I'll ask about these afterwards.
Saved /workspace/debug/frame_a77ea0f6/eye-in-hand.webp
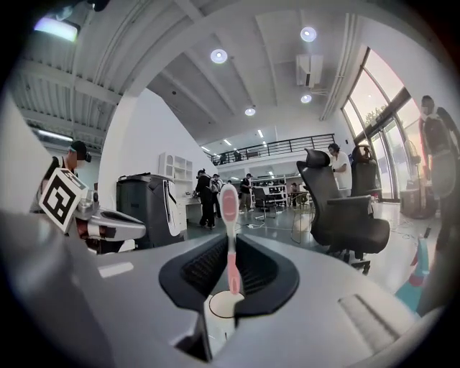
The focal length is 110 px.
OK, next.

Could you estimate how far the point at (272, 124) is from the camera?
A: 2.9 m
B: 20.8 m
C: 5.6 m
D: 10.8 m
C
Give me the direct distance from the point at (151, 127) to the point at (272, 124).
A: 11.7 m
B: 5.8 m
B
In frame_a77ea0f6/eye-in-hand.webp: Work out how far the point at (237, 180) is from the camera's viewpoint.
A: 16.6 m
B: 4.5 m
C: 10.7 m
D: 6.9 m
D
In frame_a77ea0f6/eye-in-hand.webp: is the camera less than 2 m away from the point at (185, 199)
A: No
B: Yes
A
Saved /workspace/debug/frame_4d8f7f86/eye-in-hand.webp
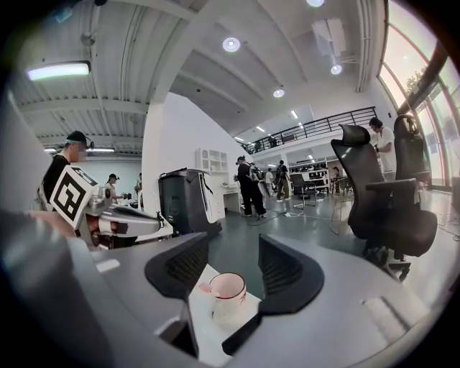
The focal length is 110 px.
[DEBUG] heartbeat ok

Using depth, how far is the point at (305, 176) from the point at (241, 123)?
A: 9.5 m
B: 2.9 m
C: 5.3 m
C
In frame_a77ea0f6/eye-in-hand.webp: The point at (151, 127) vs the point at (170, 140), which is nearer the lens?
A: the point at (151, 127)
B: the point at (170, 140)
A
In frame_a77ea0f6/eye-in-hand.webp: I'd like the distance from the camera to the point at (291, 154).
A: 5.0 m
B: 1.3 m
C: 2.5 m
A
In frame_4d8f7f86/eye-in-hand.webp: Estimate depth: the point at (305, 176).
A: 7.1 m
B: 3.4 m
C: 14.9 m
B
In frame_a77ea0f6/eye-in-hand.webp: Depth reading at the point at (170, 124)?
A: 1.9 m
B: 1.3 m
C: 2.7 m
C
